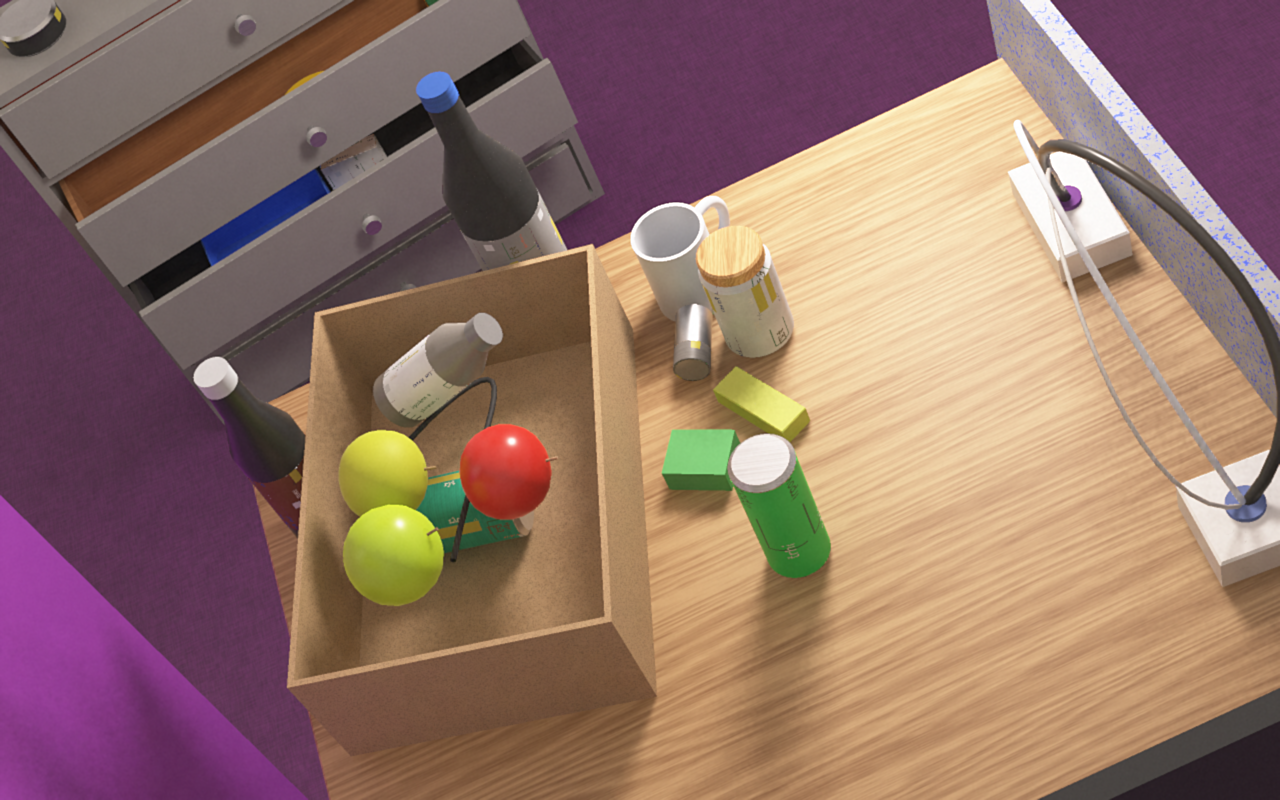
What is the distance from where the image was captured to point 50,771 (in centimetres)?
159.3

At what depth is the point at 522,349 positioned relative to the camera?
170.2cm

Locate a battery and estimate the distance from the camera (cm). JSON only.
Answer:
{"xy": [692, 342], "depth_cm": 162.2}

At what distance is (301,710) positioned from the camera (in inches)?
100.09

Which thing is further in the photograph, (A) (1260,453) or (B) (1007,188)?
(B) (1007,188)

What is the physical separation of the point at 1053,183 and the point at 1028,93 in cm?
19.7

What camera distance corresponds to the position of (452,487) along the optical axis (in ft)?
5.105

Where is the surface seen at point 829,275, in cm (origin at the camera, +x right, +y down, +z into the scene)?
(17.0, -11.2, 166.5)

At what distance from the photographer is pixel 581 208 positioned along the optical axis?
2.961 m

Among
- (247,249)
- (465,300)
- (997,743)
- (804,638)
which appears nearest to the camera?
(997,743)

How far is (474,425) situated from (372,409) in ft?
0.365

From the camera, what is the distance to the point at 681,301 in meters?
1.656

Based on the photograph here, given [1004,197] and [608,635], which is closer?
[608,635]

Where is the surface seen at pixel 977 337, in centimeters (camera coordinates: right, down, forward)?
(28.6, -5.3, 157.6)

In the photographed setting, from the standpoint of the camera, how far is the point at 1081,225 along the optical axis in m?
1.572

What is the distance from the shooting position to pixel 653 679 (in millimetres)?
1460

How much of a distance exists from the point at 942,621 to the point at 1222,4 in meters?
1.718

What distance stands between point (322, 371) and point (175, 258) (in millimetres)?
1133

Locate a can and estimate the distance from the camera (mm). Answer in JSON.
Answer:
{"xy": [779, 505], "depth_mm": 1401}
